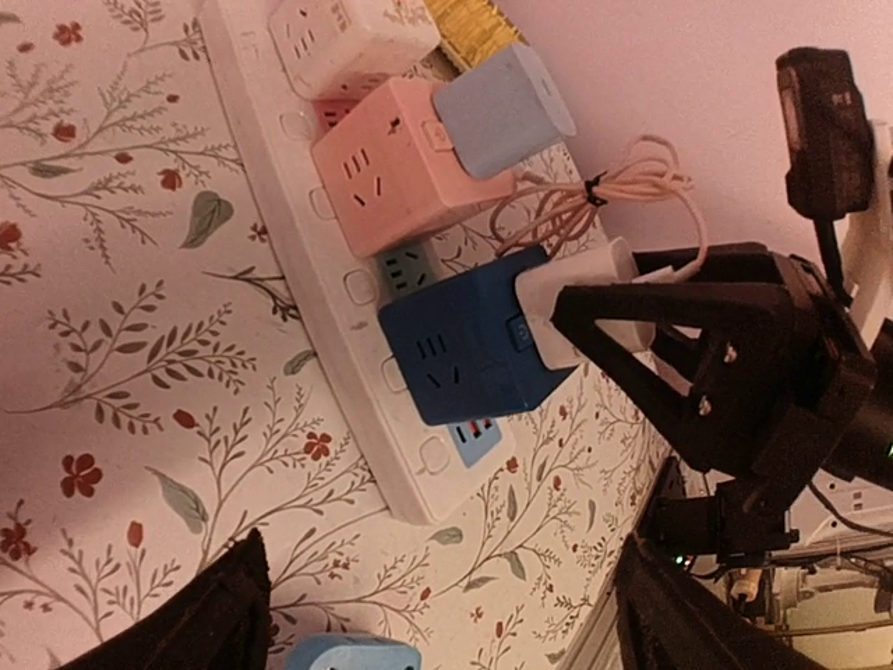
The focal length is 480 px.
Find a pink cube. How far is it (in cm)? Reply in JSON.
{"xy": [395, 180], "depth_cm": 17.8}
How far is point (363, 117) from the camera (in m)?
0.176
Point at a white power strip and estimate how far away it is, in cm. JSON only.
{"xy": [423, 478], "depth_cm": 20.5}
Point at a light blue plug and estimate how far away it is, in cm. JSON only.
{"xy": [321, 652], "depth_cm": 13.5}
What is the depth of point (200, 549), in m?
0.154
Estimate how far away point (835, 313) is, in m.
0.120
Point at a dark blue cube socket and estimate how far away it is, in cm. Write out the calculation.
Location: (461, 341)
Endpoints: (458, 276), (510, 414)
Size in pixels = √((510 − 458)² + (414 − 276)²) = 147 px
Actual size ≈ 5.7 cm
Depth = focal length × actual size ÷ size in pixels = 480 × 5.7 ÷ 147 = 18.6 cm
